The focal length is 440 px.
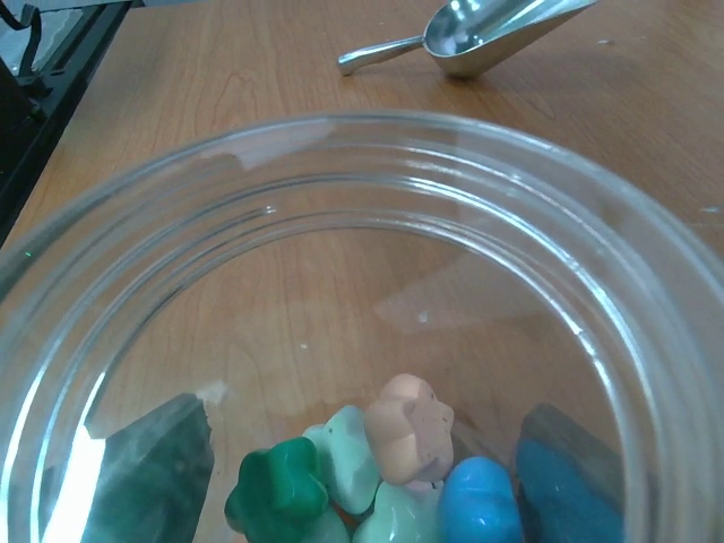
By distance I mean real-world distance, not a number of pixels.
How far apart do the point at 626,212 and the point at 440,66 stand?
6.81 inches

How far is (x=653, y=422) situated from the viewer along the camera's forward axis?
15.0cm

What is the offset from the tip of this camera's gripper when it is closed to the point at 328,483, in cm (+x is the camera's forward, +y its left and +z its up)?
(0.4, 0.9, -1.4)

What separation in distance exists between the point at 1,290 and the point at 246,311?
0.114m

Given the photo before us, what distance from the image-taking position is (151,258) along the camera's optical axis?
215mm

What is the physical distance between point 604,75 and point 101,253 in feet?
1.136

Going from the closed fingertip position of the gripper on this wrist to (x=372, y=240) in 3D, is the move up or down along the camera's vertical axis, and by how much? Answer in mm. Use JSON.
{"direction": "up", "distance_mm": 49}

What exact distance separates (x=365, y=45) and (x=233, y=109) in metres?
0.135

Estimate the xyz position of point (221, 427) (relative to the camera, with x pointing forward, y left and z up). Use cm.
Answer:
(15.8, 5.1, -5.6)

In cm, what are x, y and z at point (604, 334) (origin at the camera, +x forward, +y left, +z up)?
(17.4, -9.6, -2.5)

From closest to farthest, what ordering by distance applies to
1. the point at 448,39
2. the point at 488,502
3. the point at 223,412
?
the point at 488,502
the point at 223,412
the point at 448,39

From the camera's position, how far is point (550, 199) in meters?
0.220

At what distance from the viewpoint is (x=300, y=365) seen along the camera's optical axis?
173 millimetres

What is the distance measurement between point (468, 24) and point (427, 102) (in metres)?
0.071

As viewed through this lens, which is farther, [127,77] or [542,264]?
[127,77]

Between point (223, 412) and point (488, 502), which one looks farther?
point (223, 412)

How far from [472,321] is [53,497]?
160mm

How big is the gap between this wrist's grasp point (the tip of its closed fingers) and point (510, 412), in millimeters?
81

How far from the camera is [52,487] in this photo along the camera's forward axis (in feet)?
0.478

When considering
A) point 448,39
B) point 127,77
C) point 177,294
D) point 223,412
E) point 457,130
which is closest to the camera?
point 223,412

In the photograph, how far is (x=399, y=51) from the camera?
1.053 ft

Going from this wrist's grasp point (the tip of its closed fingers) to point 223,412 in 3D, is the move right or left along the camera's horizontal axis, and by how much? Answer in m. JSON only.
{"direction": "left", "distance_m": 0.052}

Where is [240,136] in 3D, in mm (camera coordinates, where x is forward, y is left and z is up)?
(285, 79, 87)

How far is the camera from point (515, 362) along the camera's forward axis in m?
0.168

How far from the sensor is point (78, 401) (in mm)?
166

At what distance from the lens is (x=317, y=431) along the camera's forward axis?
0.107 metres

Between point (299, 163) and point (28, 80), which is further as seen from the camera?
point (28, 80)
